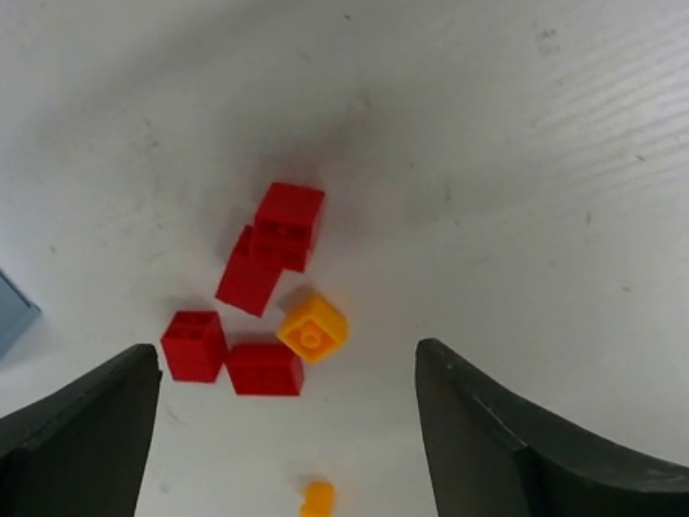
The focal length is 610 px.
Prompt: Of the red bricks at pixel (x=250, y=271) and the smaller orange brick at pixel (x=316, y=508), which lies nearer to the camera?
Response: the red bricks

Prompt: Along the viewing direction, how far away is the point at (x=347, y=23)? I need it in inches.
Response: 5.9 in

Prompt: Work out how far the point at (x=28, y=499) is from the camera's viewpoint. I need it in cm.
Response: 7.7 cm

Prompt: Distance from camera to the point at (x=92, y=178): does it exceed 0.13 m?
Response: yes

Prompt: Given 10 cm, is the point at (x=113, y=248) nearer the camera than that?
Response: no

